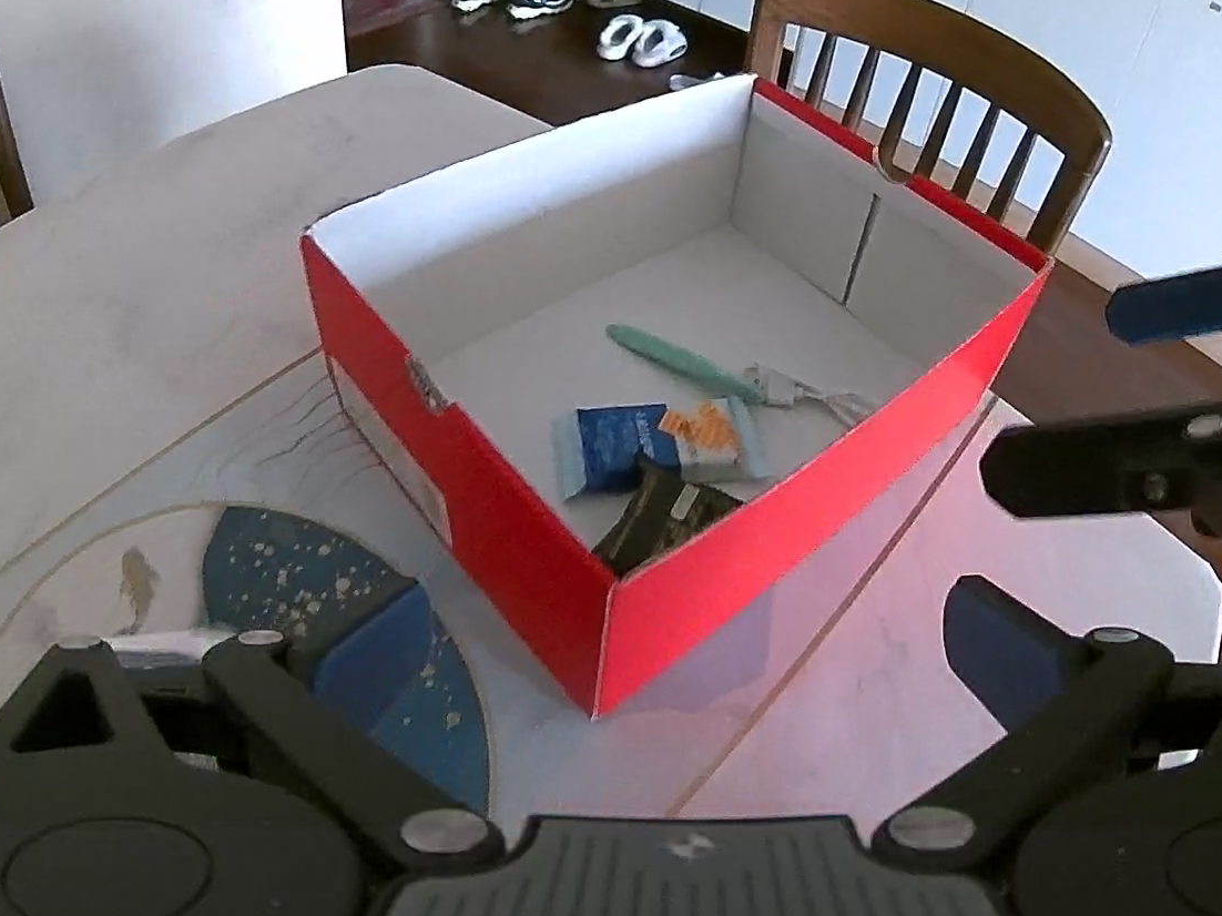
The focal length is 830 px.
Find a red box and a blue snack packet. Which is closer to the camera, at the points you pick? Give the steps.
Red box: at (519, 490), depth ≈ 24.5 cm
Blue snack packet: at (661, 445), depth ≈ 38.1 cm
Comparison: 24.5 < 38.1
Closer: red box
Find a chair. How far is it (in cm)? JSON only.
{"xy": [957, 41], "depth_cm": 83.6}
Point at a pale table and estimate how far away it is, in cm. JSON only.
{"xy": [85, 313], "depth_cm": 40.7}
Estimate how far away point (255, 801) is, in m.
0.06
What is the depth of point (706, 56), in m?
2.32
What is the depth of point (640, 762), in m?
0.29
